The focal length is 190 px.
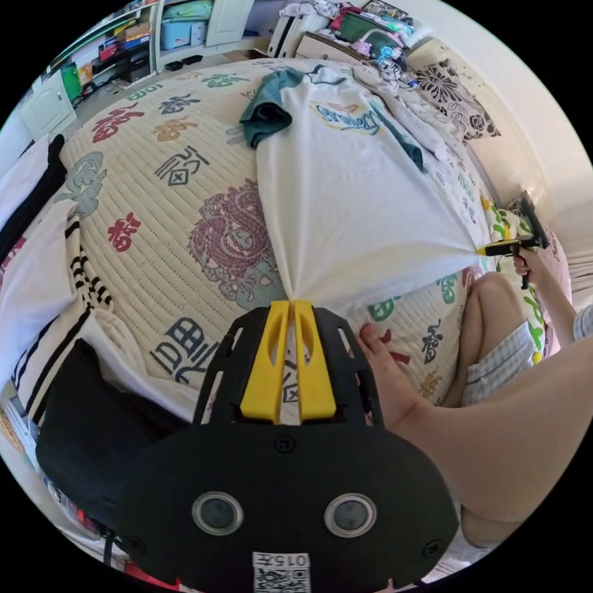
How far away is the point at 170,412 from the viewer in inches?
5.55

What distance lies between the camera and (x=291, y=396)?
0.712 feet

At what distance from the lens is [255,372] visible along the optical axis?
74 millimetres

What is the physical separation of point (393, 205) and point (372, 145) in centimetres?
15.8

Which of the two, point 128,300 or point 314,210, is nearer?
point 128,300

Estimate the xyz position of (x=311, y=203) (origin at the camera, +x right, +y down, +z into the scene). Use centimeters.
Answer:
(2.1, -12.9, 24.3)

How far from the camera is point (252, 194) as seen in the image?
8.59 inches

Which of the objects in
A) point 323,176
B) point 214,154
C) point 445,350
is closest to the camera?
point 214,154

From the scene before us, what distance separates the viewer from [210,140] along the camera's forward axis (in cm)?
20.3

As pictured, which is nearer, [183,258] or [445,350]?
[183,258]

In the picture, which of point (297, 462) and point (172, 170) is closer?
point (297, 462)

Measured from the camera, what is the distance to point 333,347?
86 mm

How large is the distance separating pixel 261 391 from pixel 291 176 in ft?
0.880

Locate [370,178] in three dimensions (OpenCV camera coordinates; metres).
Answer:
(0.143, -0.226, 0.300)

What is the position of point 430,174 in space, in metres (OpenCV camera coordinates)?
(0.420, -0.377, 0.415)

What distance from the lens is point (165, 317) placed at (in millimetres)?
181

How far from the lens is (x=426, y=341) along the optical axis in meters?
0.313

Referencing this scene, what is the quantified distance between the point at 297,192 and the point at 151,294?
22.7 cm

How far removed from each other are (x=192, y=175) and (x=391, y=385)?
1.424 ft

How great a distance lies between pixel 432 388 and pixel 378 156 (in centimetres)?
52.7

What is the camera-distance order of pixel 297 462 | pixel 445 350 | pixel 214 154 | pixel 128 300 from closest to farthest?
1. pixel 297 462
2. pixel 128 300
3. pixel 214 154
4. pixel 445 350

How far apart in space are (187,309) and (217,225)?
104mm

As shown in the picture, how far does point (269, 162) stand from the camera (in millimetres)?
222
